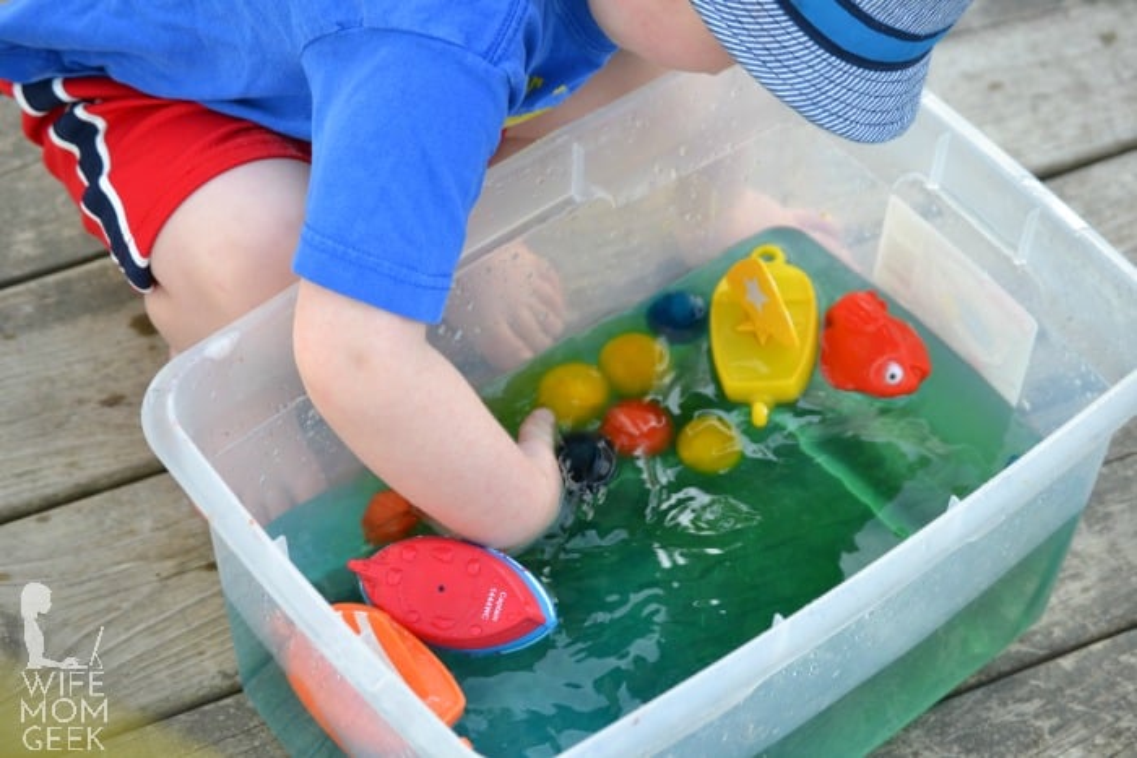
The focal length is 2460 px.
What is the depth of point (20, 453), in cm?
156.8
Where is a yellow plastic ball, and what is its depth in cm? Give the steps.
Pixel: (574, 393)
Edges: (538, 390), (606, 396)
Size in pixels = sqrt((606 - 538)^2 + (396 - 390)^2) = 68 px
True size: about 4.4 cm
Depth = focal length * true size / size in pixels = 2460 * 4.4 / 68 = 159.2 cm
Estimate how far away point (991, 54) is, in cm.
180.9
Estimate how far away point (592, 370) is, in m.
1.579
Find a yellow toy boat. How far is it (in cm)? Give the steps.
Pixel: (764, 331)
Edges: (760, 426), (765, 245)
Size in pixels = sqrt((765 - 760)^2 + (426 - 245)^2) = 181 px
True size: about 11.6 cm
Depth = focal length * true size / size in pixels = 2460 * 11.6 / 181 = 157.7 cm
